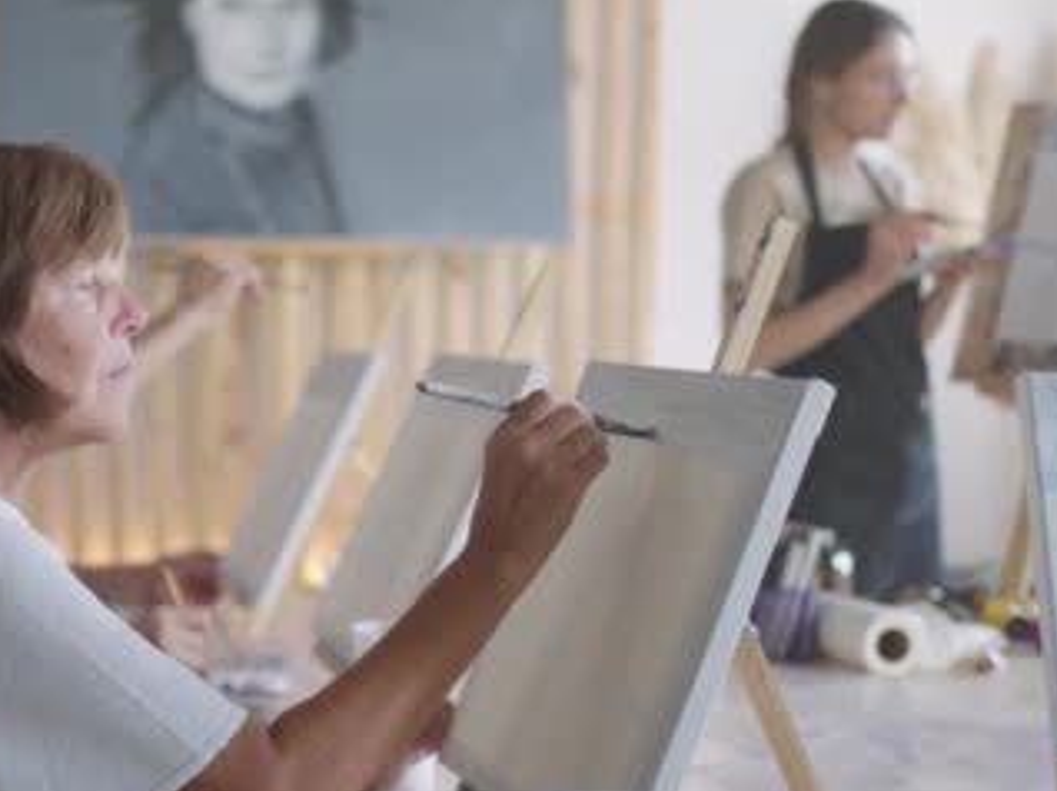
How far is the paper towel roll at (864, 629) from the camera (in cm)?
247.3
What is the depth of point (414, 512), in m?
2.33
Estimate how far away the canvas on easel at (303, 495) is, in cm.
303.9
